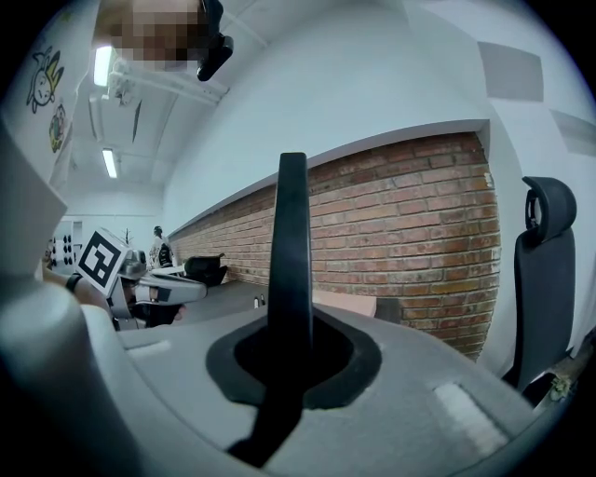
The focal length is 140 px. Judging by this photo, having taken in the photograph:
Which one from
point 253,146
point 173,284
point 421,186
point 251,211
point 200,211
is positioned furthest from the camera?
point 200,211

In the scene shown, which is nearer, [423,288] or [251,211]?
[423,288]

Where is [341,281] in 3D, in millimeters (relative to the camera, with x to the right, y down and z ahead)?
(215, 239, 663)

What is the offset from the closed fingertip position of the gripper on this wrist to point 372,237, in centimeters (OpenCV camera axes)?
(33.5, -3.8, 47.5)

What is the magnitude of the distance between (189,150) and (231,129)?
1312 mm

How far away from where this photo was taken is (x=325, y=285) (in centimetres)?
71.0

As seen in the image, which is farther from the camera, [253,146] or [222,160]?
[222,160]

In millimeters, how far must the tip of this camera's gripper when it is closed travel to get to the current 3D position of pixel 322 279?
656

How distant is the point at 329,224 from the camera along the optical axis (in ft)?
2.27

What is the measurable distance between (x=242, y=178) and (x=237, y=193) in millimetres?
116

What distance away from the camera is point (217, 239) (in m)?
1.36

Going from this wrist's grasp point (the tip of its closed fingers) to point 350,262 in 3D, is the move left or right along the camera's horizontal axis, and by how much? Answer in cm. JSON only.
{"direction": "right", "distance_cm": 25.7}

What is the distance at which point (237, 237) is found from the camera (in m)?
1.14

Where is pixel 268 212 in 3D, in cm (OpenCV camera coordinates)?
(-19.4, -13.8, 91.9)

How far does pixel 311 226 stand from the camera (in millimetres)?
748

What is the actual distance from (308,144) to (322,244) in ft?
1.60

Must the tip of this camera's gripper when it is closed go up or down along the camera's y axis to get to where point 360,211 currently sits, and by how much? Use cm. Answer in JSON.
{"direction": "up", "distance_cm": 15.6}

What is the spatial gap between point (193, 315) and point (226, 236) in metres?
0.81

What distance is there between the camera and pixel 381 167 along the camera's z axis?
1.773ft

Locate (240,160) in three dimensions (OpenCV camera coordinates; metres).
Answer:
(-0.396, -0.507, 0.879)

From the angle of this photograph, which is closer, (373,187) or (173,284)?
(173,284)

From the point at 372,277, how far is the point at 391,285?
0.311ft

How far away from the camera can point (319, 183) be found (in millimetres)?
710

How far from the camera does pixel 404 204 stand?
50.1cm

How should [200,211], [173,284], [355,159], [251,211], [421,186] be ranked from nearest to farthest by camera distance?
[173,284], [421,186], [355,159], [251,211], [200,211]

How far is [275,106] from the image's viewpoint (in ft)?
2.28

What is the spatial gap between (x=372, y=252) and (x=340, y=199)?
286mm
